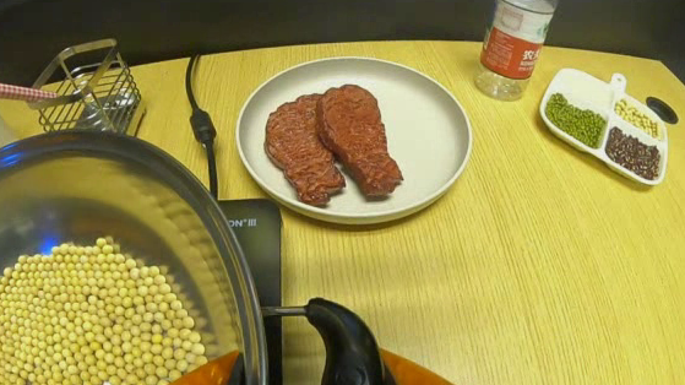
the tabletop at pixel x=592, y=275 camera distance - 26.9 cm
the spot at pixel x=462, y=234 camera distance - 30.0 cm
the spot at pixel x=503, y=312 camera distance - 25.6 cm
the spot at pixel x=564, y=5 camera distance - 43.0 cm
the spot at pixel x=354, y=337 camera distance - 12.0 cm
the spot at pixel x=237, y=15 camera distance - 42.4 cm
